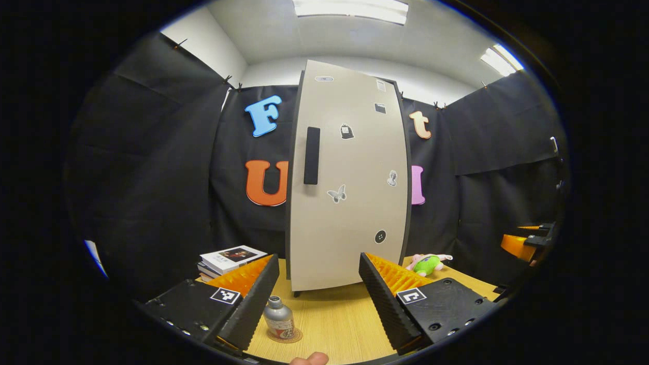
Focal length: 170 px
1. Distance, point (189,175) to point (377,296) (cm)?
99.3
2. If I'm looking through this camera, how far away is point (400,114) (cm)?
49.8
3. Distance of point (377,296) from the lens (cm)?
8.9
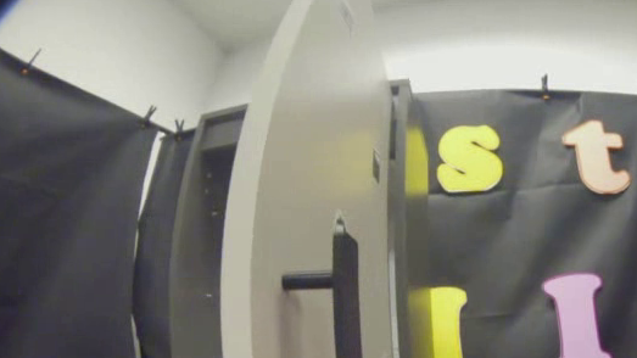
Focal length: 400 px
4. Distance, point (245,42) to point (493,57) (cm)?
138.7
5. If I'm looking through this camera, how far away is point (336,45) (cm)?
30.6
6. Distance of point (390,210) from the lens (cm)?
49.6
